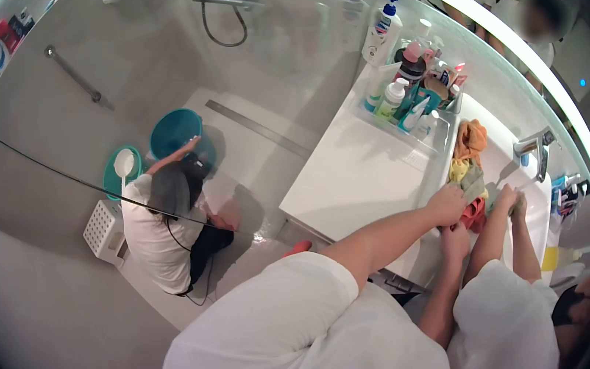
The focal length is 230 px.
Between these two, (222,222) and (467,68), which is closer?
(467,68)

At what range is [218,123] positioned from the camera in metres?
1.520

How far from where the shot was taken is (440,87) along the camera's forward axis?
503 mm

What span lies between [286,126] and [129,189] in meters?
1.063

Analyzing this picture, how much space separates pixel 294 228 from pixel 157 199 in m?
0.839

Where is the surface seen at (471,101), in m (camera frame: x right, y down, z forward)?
(0.540, -0.242, 0.494)

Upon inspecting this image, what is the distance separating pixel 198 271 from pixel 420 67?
4.009 feet

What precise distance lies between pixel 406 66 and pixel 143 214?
3.218ft

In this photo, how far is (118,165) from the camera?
3.670 ft

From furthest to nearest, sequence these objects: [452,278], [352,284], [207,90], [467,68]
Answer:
[207,90]
[467,68]
[452,278]
[352,284]

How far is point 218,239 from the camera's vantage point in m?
1.062

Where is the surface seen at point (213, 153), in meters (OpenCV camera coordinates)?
(-0.552, -0.208, 1.446)

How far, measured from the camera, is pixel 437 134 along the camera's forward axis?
0.563 meters

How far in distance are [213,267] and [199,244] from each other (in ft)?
1.208

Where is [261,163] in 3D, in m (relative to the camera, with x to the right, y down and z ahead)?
(-0.216, -0.133, 1.425)

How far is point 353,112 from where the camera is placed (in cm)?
58.9

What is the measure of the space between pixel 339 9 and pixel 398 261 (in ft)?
2.319

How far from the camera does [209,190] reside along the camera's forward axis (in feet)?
4.614

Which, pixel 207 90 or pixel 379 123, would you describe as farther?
pixel 207 90

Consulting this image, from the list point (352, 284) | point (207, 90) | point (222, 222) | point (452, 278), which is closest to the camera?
point (352, 284)

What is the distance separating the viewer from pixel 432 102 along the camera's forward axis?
463mm

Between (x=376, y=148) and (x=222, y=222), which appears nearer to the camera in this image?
(x=376, y=148)

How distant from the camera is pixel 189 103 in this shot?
1.588m
